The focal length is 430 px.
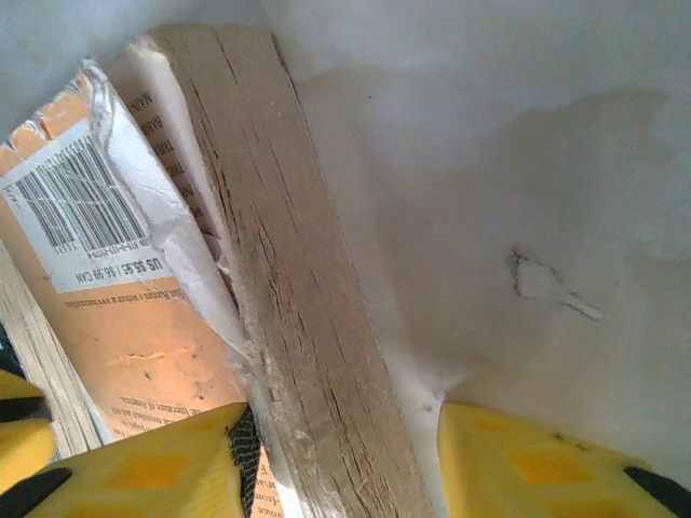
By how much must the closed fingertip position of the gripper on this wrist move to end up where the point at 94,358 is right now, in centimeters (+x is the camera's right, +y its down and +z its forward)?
(-6.9, -0.9, 2.2)

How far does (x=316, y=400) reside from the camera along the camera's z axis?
0.08 metres

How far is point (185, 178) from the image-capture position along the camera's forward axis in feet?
0.23

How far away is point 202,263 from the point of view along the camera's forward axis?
72 millimetres

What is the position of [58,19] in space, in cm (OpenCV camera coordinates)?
(-6.8, -5.8, 10.0)

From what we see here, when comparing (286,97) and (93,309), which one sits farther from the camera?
(93,309)

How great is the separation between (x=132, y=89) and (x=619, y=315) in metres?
0.09

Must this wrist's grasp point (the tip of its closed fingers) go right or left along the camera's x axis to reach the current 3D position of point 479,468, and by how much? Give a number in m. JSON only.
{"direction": "right", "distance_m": 0.021}

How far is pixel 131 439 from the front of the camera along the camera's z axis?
73mm

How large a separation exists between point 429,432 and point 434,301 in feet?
0.11

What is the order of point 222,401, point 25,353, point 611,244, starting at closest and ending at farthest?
point 611,244 → point 222,401 → point 25,353

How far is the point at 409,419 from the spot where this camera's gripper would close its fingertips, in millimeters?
14

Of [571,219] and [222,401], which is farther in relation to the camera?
[222,401]

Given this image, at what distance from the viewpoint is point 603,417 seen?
0.238 feet

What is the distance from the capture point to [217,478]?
6.8 cm

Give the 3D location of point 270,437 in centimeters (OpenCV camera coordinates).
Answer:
(-1.4, 3.3, 8.1)

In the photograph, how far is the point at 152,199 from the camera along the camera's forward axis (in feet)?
0.23

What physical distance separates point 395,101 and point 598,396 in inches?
2.36

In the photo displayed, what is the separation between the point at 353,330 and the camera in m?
0.09

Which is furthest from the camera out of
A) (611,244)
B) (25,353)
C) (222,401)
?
(25,353)

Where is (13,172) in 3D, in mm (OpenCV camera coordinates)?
(-77, -21, 97)

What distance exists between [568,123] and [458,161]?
16mm

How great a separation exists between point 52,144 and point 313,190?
0.179 ft

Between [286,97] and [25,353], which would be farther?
[25,353]

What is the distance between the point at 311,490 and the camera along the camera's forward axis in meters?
0.08

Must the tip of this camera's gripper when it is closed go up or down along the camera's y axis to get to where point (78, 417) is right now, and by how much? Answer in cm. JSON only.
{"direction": "down", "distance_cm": 2.6}
